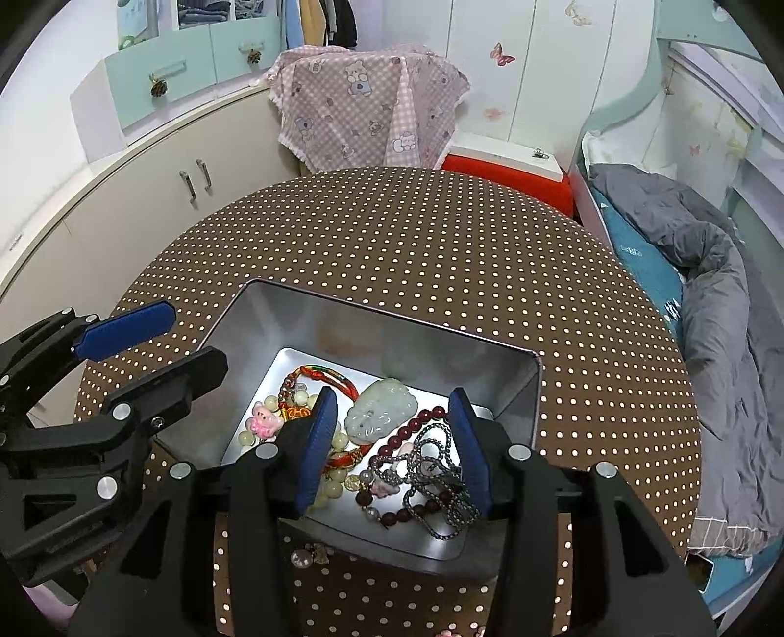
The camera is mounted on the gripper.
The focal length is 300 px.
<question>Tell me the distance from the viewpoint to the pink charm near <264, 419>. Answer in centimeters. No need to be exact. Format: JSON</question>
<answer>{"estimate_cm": 15}</answer>
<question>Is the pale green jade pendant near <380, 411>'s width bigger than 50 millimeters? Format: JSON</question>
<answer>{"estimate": false}</answer>
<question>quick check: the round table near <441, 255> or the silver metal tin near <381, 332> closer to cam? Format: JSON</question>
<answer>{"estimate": "silver metal tin"}</answer>
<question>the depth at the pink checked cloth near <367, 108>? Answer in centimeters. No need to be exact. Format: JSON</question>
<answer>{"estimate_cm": 80}</answer>
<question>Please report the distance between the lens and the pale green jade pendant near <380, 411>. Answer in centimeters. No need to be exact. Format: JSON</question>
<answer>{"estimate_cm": 16}</answer>
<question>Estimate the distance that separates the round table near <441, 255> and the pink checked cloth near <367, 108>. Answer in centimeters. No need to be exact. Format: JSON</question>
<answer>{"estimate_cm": 84}</answer>
